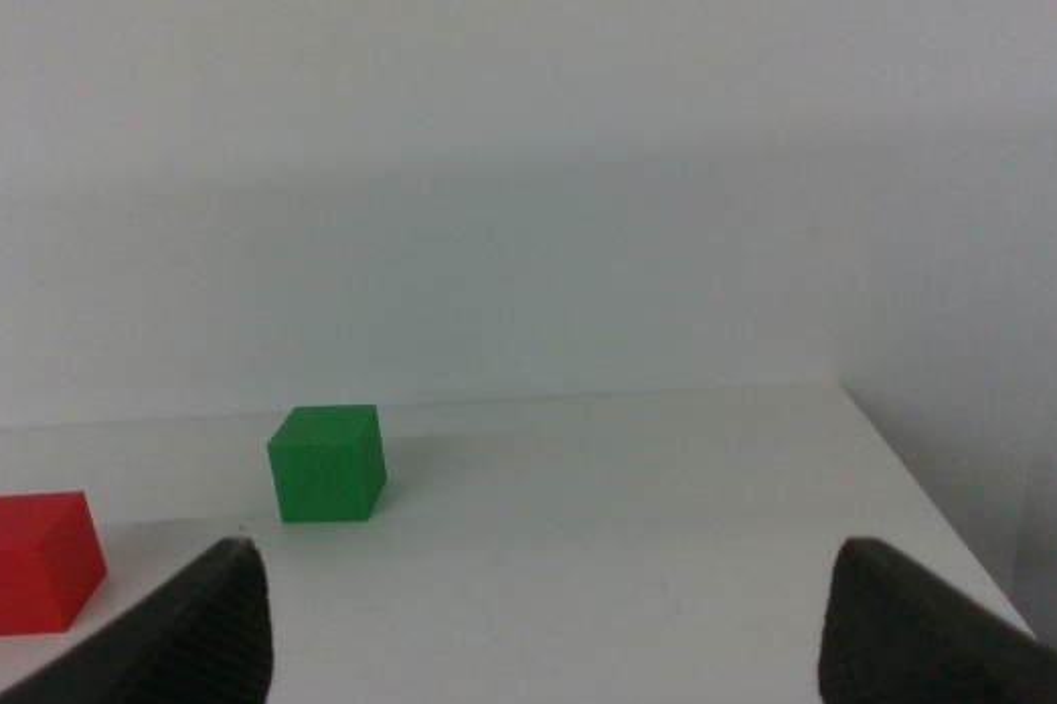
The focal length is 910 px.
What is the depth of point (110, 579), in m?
0.496
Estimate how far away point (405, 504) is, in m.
0.543
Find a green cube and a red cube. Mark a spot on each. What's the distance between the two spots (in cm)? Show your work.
Green cube: pixel (324, 446), depth: about 51.1 cm
Red cube: pixel (19, 559), depth: about 44.2 cm
Difference across the image: about 14.3 cm
Depth difference = 51.1 - 44.2 = 6.9 cm
Distance = sqrt(difference across the image^2 + depth difference^2) = sqrt(14.3^2 + 6.9^2) = 15.9 cm
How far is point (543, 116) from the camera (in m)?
0.592
